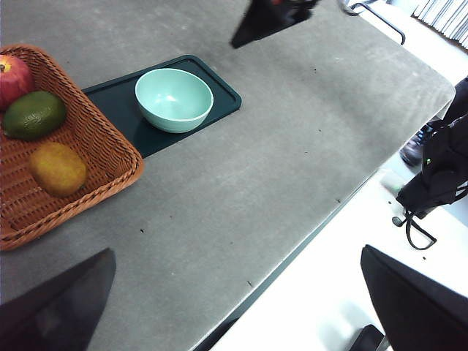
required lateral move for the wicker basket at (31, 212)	left
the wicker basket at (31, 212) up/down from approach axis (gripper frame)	down: 11.6cm
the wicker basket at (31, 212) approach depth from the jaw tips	26.6cm
